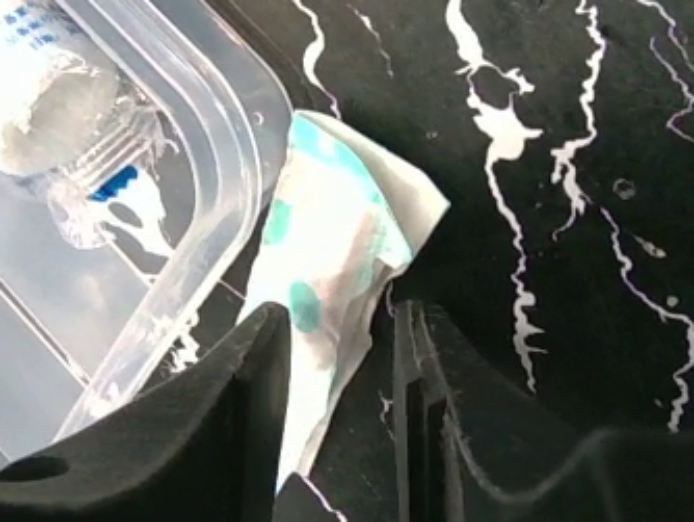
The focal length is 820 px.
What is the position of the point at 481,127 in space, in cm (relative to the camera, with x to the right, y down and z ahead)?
(2.2, -2.1, 13.0)

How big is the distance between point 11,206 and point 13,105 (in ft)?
0.179

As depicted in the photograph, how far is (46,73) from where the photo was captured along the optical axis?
142mm

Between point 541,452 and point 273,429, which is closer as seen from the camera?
point 541,452

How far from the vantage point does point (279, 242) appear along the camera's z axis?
0.155 m

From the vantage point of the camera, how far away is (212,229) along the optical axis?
0.433 feet

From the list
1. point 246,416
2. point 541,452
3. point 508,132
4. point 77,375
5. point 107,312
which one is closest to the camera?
point 541,452

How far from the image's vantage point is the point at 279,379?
136mm

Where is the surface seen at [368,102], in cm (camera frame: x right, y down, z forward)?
(0.4, -2.7, 13.9)

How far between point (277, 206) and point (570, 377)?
6.0 centimetres

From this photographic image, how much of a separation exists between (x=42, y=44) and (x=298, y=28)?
4.4cm

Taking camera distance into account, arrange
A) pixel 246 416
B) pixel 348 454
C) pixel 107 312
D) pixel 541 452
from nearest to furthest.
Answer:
pixel 541 452 → pixel 246 416 → pixel 348 454 → pixel 107 312

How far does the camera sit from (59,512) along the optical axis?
44mm

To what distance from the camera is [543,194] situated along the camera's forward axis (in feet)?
0.422

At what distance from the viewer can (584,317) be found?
0.440 ft

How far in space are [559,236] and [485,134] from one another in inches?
0.80

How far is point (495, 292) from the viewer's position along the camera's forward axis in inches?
5.56

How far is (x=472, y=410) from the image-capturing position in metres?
0.091

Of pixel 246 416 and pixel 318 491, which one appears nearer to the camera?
pixel 246 416

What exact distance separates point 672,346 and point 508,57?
5.2 centimetres

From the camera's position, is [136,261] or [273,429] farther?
[136,261]

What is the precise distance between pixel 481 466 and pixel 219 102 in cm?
7.2

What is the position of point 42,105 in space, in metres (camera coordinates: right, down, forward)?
(-0.053, -0.027, 0.144)
